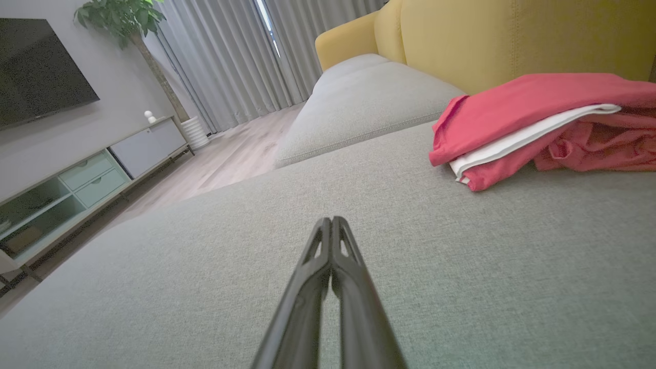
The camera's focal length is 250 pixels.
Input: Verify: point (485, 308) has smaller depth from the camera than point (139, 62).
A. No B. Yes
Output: B
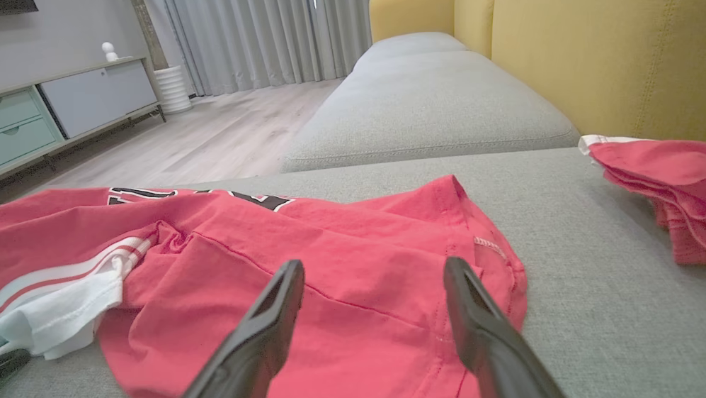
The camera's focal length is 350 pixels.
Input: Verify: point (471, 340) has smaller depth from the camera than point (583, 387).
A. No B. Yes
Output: B
